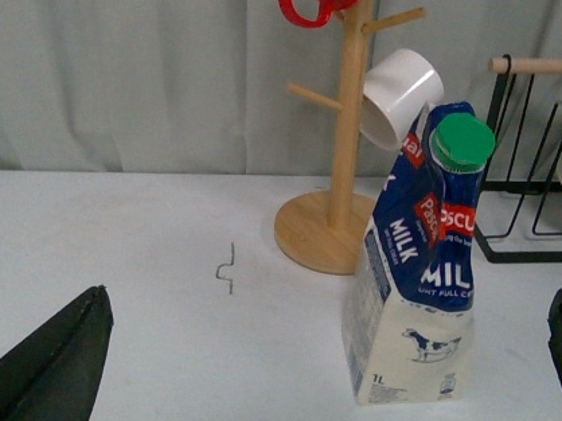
Question: Estimate the distance from the camera to the point at column 152, row 237.
Answer: approximately 0.535 metres

Question: Estimate the distance from the camera to the point at column 15, row 312.
Answer: approximately 0.446 metres

Question: Estimate the distance from the camera to the point at column 261, row 116.
Answer: approximately 0.564 metres

